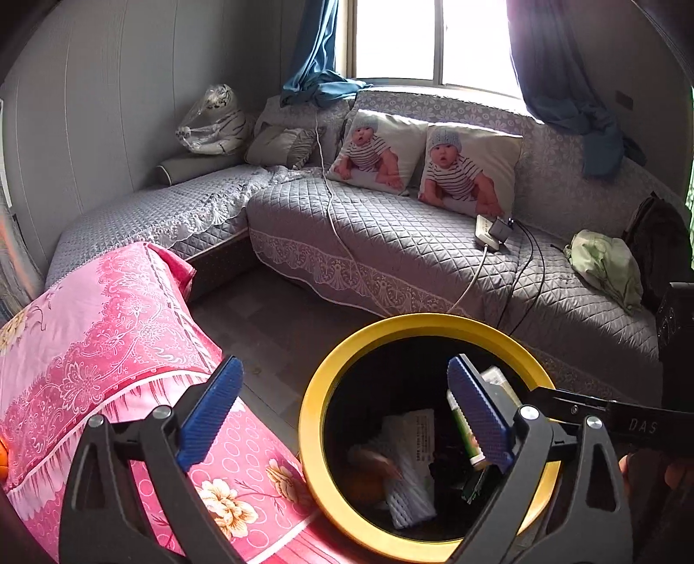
What's the additional depth of pixel (x=289, y=250) compared with pixel (x=435, y=280)? Give it in mm.
305 millimeters
Pixel (x=229, y=136) is how far from the camera? Give it in mm.
1464 millimeters
In this picture, how far from the camera is pixel (x=260, y=144)? Give it in mm.
1442 millimeters
State how much farther from the camera pixel (x=305, y=296) is than pixel (x=163, y=371). Give it in mm.
932 millimeters
the depth at pixel (x=478, y=407)? Give it in mm.
79 millimeters
